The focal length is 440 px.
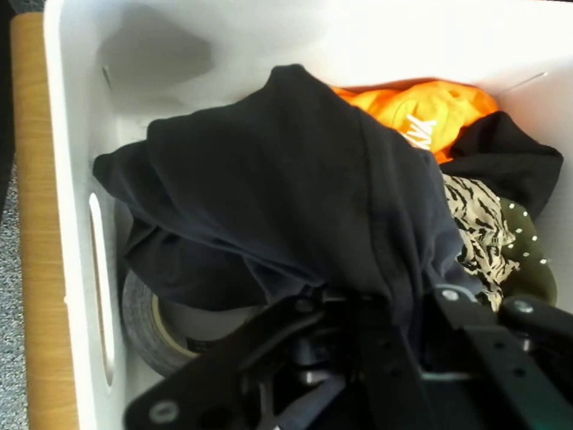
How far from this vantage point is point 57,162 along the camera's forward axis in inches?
7.31

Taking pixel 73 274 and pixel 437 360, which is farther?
pixel 73 274

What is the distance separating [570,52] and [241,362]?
35.9 cm

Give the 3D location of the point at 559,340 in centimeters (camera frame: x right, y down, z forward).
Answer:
(6.9, 3.1, 10.7)

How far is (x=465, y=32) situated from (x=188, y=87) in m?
0.19

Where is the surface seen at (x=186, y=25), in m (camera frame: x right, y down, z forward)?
(-0.053, -0.100, 0.234)

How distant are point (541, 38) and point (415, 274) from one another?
0.26m

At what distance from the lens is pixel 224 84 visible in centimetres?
31.2

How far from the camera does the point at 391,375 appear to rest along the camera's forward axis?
86mm

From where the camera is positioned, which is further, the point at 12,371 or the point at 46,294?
the point at 12,371

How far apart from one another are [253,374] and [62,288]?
0.28m

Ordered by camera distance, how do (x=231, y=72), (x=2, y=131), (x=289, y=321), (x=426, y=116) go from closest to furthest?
(x=289, y=321) < (x=231, y=72) < (x=426, y=116) < (x=2, y=131)

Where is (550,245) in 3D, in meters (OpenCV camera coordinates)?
(0.233, 0.027, 0.379)

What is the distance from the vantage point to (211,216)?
0.14m

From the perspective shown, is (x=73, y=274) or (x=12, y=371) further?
(x=12, y=371)

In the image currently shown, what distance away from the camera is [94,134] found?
0.787 ft

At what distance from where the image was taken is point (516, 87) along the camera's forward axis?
0.39 metres

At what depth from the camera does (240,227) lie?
0.14m

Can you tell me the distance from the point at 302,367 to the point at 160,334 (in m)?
0.19

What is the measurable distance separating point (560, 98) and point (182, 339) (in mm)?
356

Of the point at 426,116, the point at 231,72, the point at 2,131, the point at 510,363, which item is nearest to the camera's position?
the point at 510,363

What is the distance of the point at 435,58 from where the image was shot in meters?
0.32

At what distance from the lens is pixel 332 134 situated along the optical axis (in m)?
0.14
